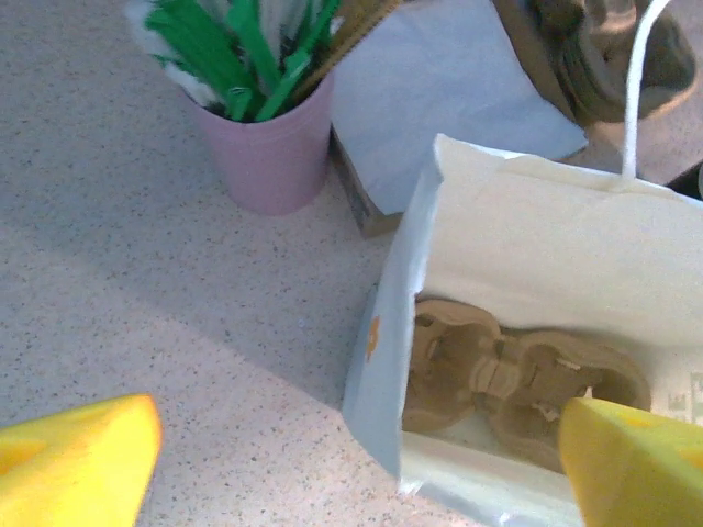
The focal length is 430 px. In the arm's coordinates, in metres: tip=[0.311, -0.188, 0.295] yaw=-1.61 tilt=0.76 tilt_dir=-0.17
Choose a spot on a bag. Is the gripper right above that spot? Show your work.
Bag: pixel (589, 255)
Spot straight below the gripper: (318, 393)
Offset right in the image ≈ 0.122 m
Offset up in the image ≈ 0.069 m
Image right, in the arm's axes = (cos(yaw), sin(yaw)) = (cos(-1.61), sin(-1.61)) = (-0.039, -0.999)
Image up, in the arm's axes = (-sin(yaw), cos(yaw)) = (0.999, -0.039)
Move = offset right * image right + offset up * image up = 0.122 * (-0.039, -0.999) + 0.069 * (0.999, -0.039) = (0.064, -0.125) m
Goal = tip + move = (0.311, -0.188) + (0.064, -0.125) = (0.375, -0.313) m
Distance to move = sqrt(0.064^2 + (-0.125)^2) = 0.140 m
Lined up (within 0.02 m)? 0.140 >= 0.02, so no
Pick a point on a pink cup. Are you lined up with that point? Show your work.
Pink cup: pixel (271, 161)
Spot straight below the gripper: (318, 393)
Offset right in the image ≈ -0.041 m
Offset up in the image ≈ 0.155 m
Image right, in the arm's axes = (cos(yaw), sin(yaw)) = (cos(-1.61), sin(-1.61)) = (-0.039, -0.999)
Image up, in the arm's axes = (-sin(yaw), cos(yaw)) = (0.999, -0.039)
Move = offset right * image right + offset up * image up = -0.041 * (-0.039, -0.999) + 0.155 * (0.999, -0.039) = (0.156, 0.035) m
Goal = tip + move = (0.311, -0.188) + (0.156, 0.035) = (0.467, -0.153) m
Distance to move = sqrt(0.156^2 + 0.035^2) = 0.160 m
Lined up (within 0.02 m)? 0.160 >= 0.02, so no
